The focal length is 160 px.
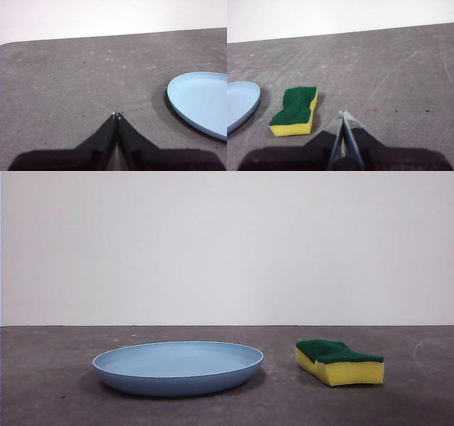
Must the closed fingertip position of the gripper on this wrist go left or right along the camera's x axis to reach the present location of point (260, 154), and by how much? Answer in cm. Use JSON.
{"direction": "left", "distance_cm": 2.8}

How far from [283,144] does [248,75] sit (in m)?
0.332

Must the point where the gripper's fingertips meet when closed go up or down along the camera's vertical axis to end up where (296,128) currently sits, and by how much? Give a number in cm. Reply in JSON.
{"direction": "down", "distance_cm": 4.5}

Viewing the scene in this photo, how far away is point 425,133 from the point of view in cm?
24.6

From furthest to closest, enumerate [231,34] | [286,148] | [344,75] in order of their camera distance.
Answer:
[231,34] → [344,75] → [286,148]

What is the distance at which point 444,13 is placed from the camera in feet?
2.163

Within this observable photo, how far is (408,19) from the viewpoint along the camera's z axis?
27.20 inches

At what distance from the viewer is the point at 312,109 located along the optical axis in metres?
0.308

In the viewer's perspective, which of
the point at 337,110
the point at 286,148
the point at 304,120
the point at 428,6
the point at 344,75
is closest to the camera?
the point at 286,148

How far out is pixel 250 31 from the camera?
0.815m

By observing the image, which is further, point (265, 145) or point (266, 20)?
point (266, 20)

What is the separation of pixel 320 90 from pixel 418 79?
0.227m

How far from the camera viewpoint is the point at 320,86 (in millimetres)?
394

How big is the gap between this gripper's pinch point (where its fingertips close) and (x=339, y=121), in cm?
2.5

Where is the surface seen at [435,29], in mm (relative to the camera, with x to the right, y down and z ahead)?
(358, -215, 625)

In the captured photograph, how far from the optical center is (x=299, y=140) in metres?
0.266

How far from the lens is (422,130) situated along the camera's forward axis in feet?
0.824

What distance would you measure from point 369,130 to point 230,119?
0.279 meters

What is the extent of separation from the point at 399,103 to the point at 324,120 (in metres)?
0.145

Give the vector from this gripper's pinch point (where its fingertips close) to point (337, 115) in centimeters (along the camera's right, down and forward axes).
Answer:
(-1.2, 3.1, 17.1)

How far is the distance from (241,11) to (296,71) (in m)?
0.548

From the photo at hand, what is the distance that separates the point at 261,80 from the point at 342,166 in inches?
17.18

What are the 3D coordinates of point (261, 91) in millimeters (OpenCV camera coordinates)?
(-210, 16, 410)

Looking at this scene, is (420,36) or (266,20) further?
(266,20)

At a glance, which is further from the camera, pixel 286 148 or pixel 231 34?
pixel 231 34

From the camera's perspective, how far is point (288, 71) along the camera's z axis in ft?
1.602

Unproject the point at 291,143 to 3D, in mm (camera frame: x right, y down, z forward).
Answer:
(-86, 96, 264)
